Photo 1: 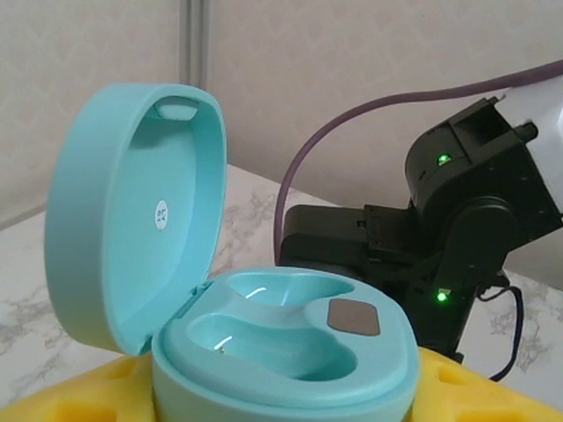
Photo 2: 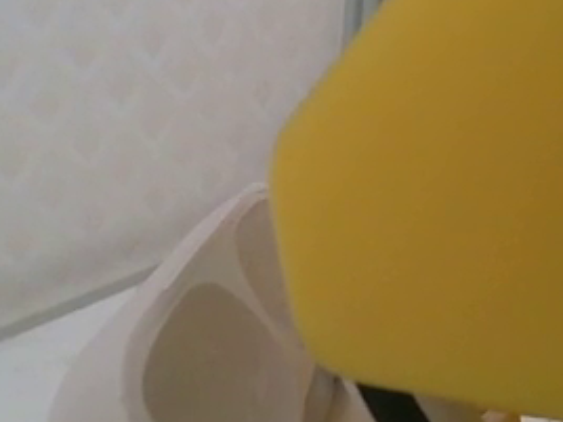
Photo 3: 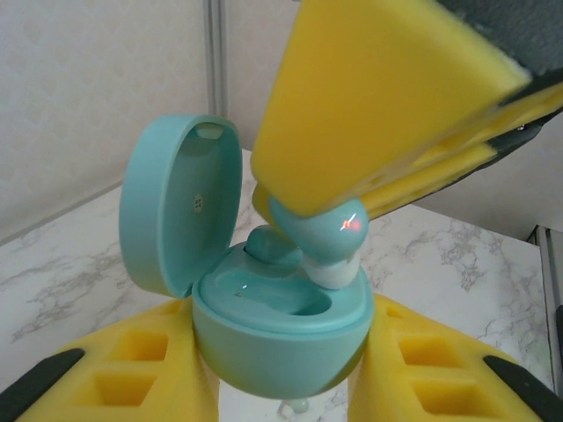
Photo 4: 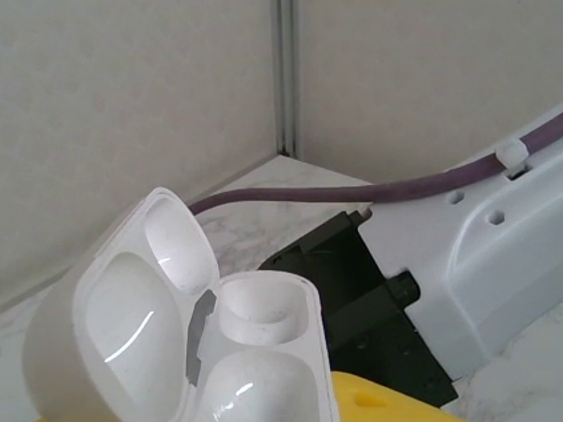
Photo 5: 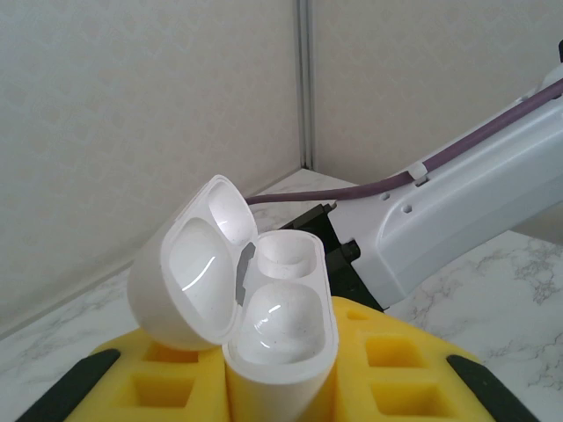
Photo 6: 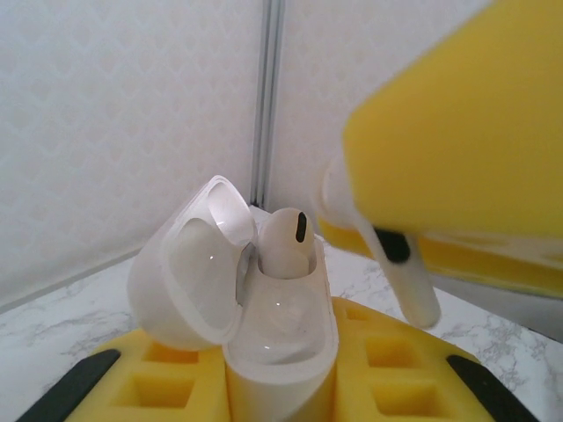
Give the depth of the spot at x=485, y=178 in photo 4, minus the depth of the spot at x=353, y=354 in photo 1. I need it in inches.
4.7 in

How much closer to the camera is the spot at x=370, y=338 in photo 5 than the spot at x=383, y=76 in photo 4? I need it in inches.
30.9 in

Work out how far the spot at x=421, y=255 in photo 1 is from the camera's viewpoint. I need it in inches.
about 11.0 in

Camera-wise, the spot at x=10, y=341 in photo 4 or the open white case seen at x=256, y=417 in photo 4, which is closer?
the open white case seen at x=256, y=417 in photo 4

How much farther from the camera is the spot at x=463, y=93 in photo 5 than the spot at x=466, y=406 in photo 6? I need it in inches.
24.8 in

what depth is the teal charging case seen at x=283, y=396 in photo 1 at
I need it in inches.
about 2.3 in

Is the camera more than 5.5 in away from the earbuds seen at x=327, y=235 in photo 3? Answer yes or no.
no

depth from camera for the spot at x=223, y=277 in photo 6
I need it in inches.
about 3.2 in

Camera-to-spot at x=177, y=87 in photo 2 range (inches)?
about 28.3 in

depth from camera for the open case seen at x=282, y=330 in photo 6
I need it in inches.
about 2.8 in

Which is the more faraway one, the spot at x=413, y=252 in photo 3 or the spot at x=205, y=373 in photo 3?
the spot at x=413, y=252 in photo 3

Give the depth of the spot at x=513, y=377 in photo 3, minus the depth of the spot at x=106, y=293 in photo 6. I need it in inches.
-19.3 in

